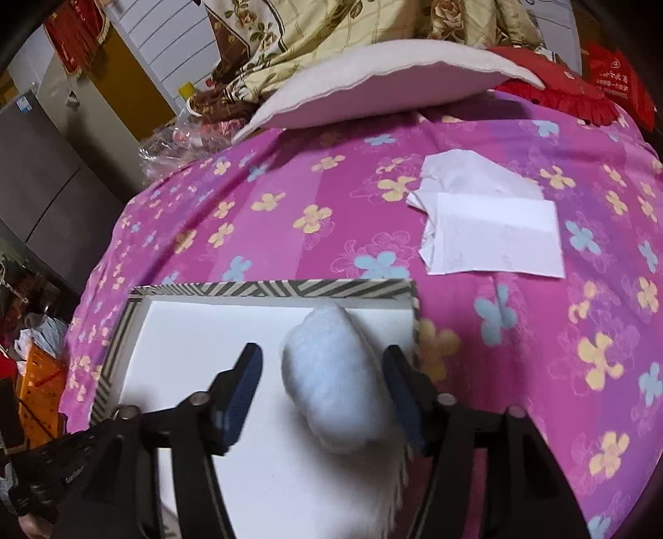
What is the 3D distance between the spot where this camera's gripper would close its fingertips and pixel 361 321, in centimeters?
5.0

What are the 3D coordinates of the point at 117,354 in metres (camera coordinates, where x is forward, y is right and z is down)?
(0.236, -0.257, 0.090)

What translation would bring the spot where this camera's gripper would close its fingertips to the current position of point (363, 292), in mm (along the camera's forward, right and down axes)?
(28, 26, -31)

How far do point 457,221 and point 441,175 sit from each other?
64 mm

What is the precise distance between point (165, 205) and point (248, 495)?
0.591 meters

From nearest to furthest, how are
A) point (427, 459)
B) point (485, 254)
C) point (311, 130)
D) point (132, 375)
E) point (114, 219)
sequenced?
point (427, 459)
point (485, 254)
point (132, 375)
point (311, 130)
point (114, 219)

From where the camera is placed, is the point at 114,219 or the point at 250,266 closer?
the point at 250,266

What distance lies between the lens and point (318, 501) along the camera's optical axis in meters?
0.115

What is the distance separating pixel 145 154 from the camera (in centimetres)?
57.6

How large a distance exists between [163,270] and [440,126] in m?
0.433

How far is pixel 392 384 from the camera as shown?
0.327 feet

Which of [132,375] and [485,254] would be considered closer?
[485,254]

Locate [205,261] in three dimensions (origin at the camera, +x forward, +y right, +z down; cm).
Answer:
(29.1, -14.1, -2.7)

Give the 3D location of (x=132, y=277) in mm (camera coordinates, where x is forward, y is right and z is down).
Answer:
(376, -345, -10)

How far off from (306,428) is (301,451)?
0.017m

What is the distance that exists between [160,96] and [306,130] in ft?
3.225

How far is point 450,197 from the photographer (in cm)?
17.8

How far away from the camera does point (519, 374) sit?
0.355 feet

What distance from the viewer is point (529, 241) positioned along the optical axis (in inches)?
5.23

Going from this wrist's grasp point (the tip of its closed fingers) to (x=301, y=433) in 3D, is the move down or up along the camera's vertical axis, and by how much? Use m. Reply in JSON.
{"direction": "down", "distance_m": 0.061}

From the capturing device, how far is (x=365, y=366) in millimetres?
117

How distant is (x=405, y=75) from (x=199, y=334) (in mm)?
364

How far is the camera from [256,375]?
0.106 meters

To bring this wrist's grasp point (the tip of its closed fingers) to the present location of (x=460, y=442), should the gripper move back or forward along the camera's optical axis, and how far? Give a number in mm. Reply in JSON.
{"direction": "back", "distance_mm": 75}

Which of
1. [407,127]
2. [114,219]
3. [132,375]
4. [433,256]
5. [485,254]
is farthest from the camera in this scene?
[114,219]

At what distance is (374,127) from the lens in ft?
1.059

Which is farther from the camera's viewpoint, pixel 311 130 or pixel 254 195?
pixel 311 130
